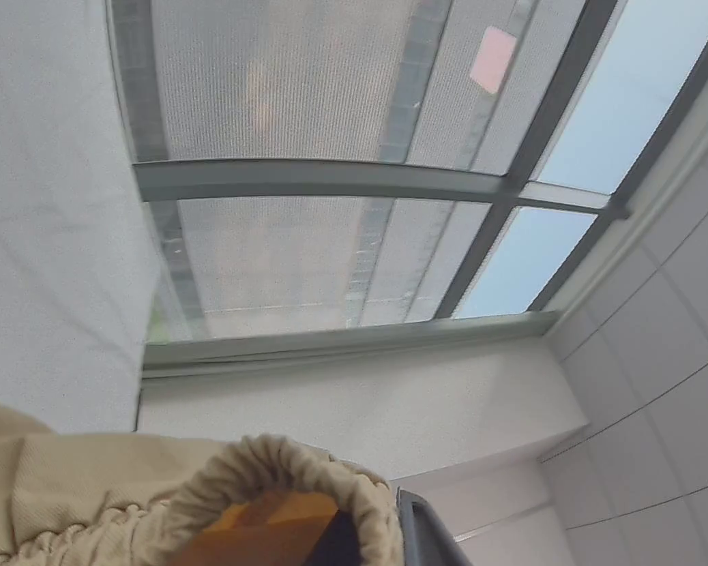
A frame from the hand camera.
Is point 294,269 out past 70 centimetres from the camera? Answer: yes
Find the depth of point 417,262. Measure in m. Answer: 1.881 metres
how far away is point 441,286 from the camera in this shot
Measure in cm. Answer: 207.9 centimetres
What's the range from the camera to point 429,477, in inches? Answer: 73.2 inches
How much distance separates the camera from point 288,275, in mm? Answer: 1735 millimetres
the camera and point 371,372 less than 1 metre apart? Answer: no
